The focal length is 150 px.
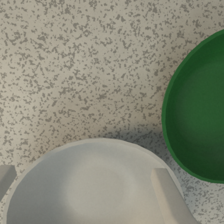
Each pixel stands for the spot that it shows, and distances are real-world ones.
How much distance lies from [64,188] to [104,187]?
0.138ft

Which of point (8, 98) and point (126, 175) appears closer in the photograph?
point (8, 98)

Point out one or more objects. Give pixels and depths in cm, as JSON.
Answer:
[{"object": "bowl", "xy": [88, 186], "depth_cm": 16.7}]

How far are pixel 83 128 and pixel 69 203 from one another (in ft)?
0.280

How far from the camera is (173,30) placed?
15.3cm

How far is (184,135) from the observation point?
17.0 cm

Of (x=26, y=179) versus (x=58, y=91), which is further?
(x=58, y=91)

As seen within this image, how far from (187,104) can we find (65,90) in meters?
0.125

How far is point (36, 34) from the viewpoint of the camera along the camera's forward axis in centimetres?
13.5

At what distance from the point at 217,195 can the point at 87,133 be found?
17.9 cm

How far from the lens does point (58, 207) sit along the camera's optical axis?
16.5cm

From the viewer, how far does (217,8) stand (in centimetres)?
15.6

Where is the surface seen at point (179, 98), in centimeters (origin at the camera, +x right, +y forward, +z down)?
(6.8, 16.3, -1.3)

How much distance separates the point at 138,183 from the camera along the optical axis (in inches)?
6.73

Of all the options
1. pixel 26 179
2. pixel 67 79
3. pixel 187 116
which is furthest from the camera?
pixel 187 116

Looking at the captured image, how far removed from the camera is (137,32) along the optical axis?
0.487 feet

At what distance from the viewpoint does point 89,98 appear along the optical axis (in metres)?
0.153

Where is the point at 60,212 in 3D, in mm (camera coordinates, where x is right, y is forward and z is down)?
(-57, 166, 110)
